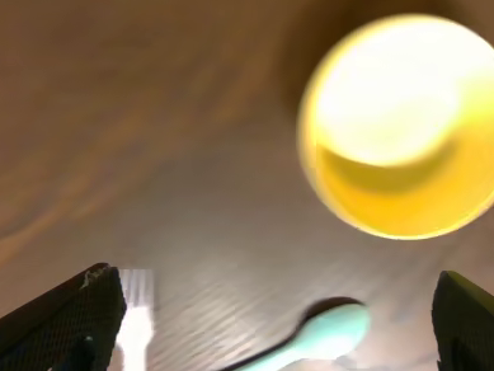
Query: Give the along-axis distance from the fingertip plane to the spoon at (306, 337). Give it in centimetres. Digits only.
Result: 13.0
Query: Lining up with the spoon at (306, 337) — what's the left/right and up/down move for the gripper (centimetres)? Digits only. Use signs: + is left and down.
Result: -2.3, 16.0
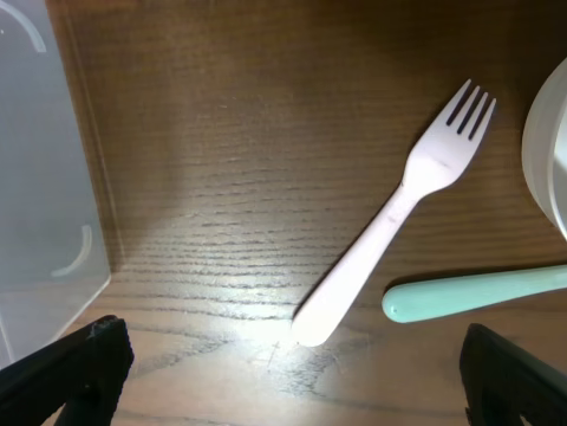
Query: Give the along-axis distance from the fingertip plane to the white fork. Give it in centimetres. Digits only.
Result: 10.5
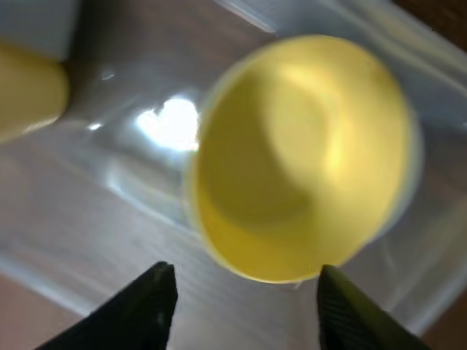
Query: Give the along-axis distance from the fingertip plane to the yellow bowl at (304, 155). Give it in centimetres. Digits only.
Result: 11.3
